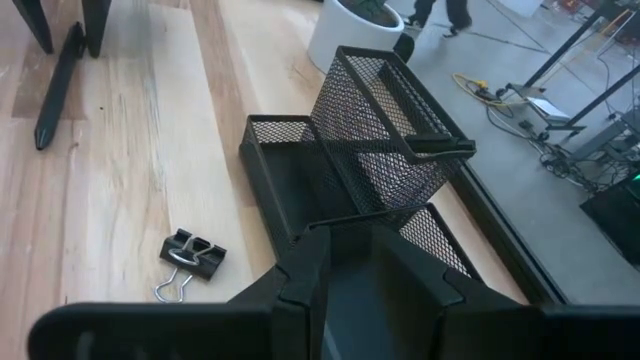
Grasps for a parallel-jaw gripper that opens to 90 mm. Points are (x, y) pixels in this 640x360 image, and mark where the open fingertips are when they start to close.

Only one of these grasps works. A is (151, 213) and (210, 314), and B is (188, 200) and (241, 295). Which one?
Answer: A

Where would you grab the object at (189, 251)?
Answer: [[141, 234], [242, 277]]

